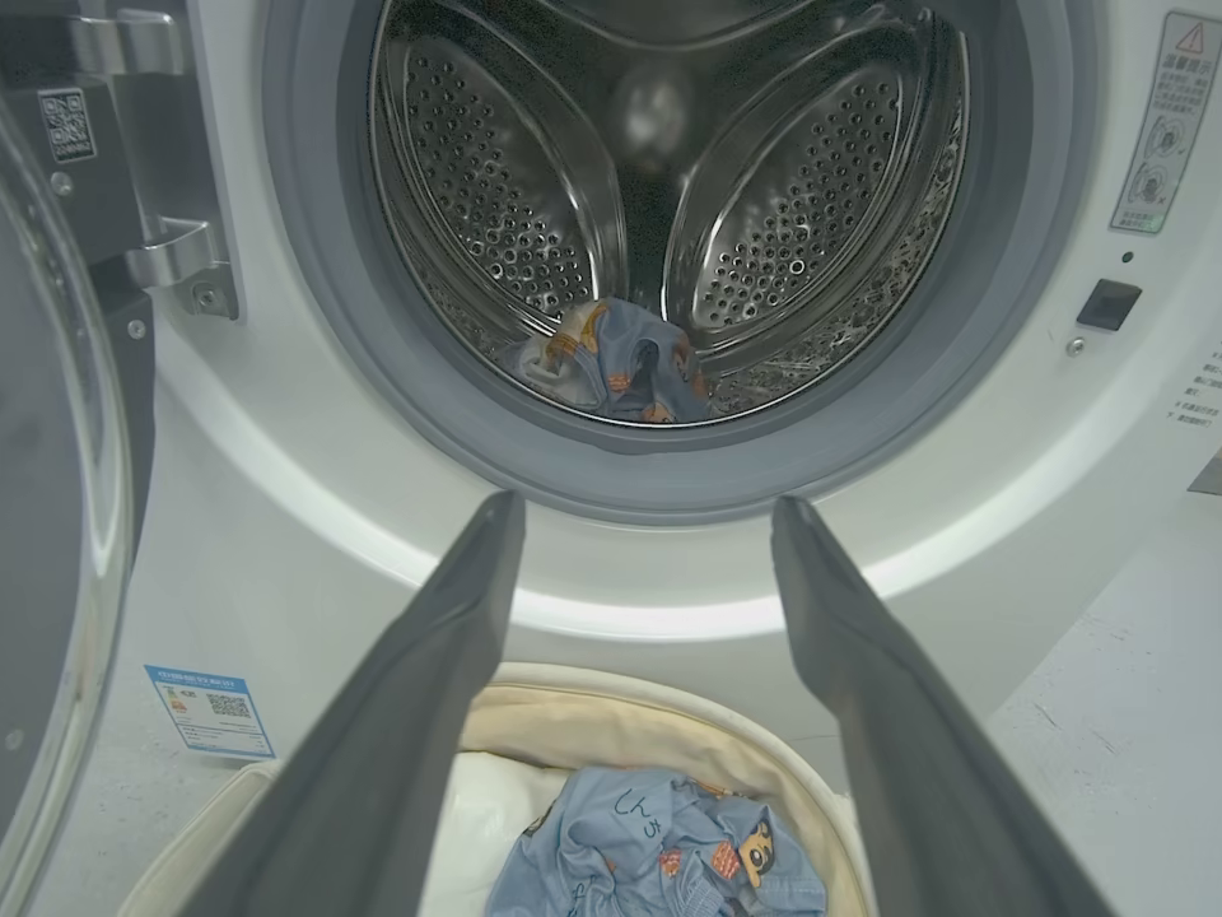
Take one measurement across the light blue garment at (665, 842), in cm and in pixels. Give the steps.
True span ≈ 16.9 cm
Endpoints: (517, 842), (796, 842)
Apparent span = 796 - 517 = 279 px
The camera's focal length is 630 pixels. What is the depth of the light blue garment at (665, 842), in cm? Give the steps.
Distance = focal length * true span / apparent span = 630 * 16.9 / 279 = 38.2 cm
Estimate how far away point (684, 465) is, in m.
0.382
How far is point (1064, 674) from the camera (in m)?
0.735
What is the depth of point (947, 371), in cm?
30.4
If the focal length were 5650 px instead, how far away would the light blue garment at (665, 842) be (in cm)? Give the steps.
Distance = focal length * true span / apparent span = 5650 * 16.9 / 279 = 342.2 cm
